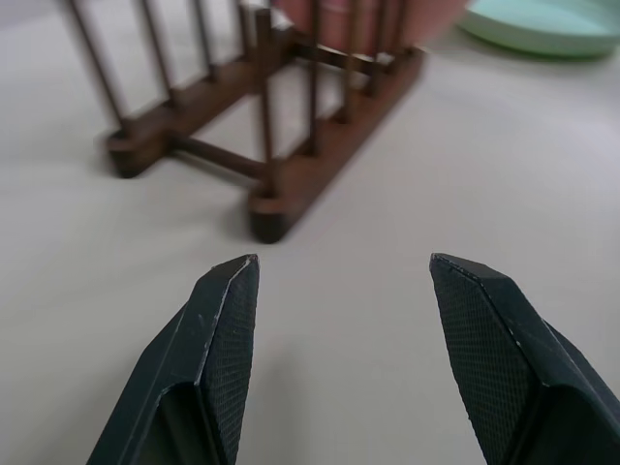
The point at x=525, y=444 sits 0.063 meters from the camera.
Measured point to point, the point at x=561, y=344 and the point at x=271, y=180 are 0.127 meters apart.
The range from the camera to the point at x=232, y=122 is 0.249 meters.
Relative to the point at x=151, y=153, the point at x=404, y=86 is further back by 0.053 meters.
The distance from the camera to the point at x=561, y=344 is 0.064 meters.
The point at x=525, y=444 lies at a distance from the point at x=325, y=232 of about 0.129 meters.
The camera depth at the point at x=325, y=232 is 0.184 meters.
As far as I can tell, the point at x=271, y=180 is 0.168 meters from the camera.
